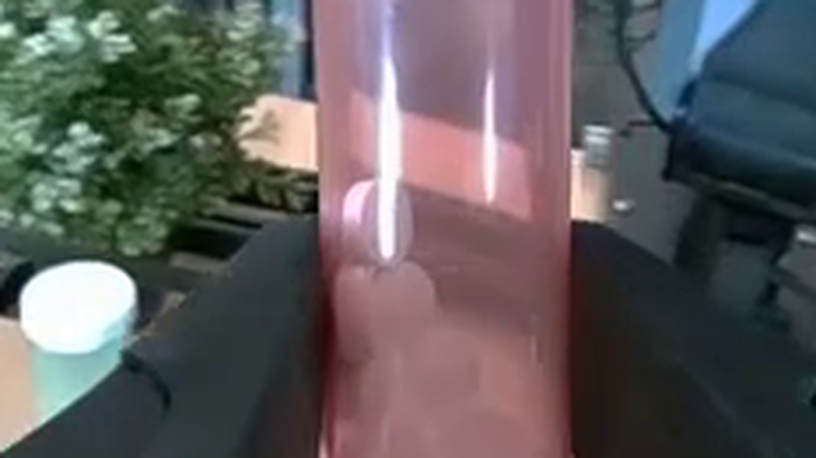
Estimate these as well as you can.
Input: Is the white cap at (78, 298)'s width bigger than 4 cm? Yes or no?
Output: No.
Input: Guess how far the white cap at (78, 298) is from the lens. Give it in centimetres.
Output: 28.9 cm.
